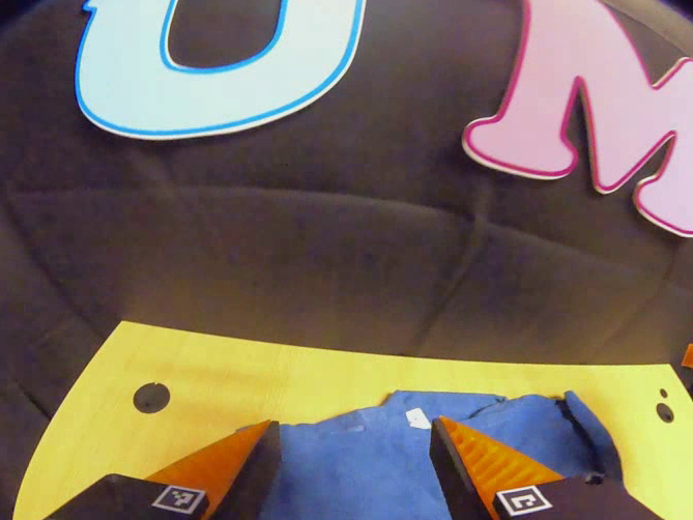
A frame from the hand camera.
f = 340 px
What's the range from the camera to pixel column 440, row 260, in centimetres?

35.6 centimetres from the camera.

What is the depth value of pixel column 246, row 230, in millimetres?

344 millimetres from the camera.

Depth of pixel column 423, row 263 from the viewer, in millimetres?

Pixel column 423, row 263 sits about 360 millimetres away.

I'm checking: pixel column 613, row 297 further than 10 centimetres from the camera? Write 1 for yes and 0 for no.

1

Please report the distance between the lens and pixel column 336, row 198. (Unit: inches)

The camera is 12.6 inches from pixel column 336, row 198.

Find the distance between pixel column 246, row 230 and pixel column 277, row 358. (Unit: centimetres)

approx 24.6 centimetres

